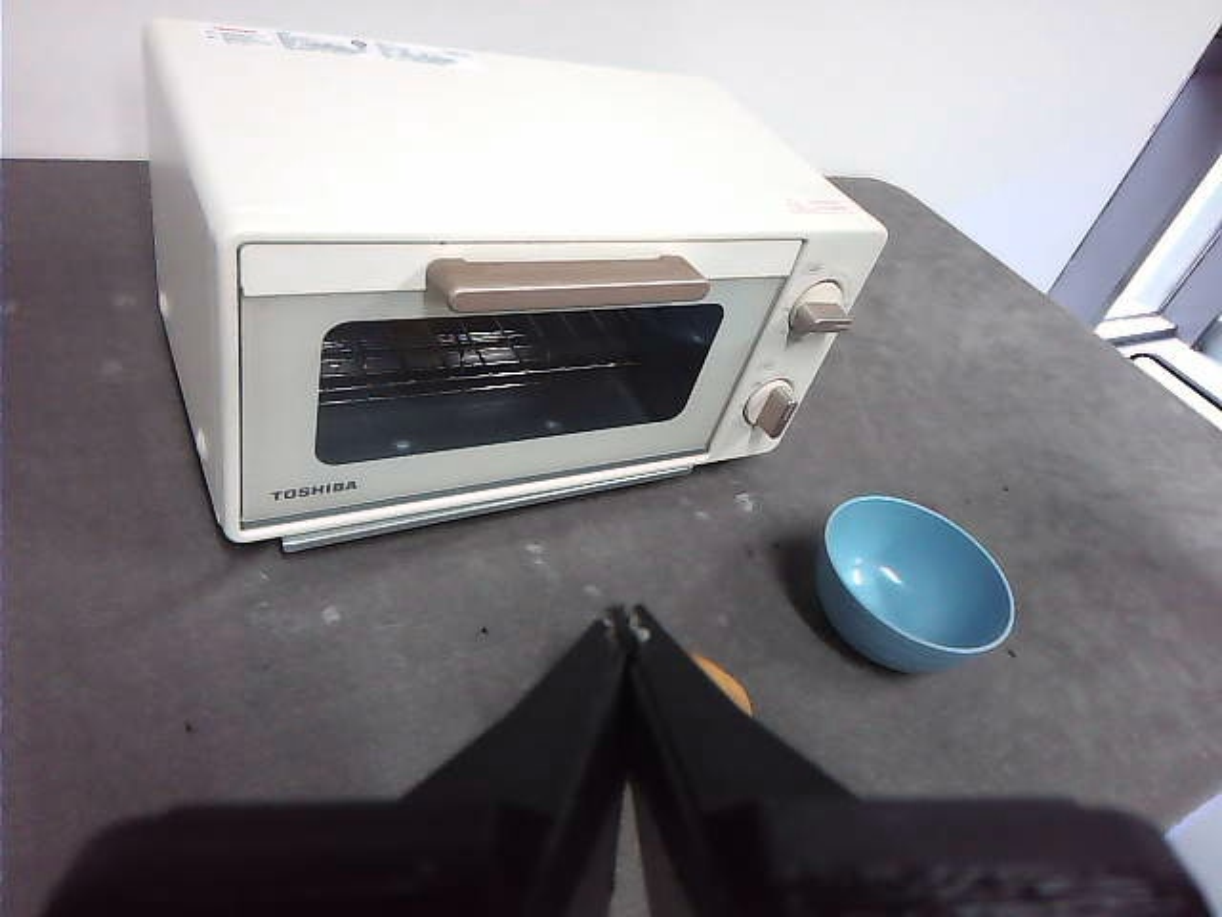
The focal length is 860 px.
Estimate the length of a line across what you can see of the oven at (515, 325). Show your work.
True span: about 27.3 cm
Edge pixels: (515, 58), (515, 505)
Apparent span = 505 - 58 = 447 px
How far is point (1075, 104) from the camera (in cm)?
134.7
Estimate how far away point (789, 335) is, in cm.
52.6
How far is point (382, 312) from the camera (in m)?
0.381
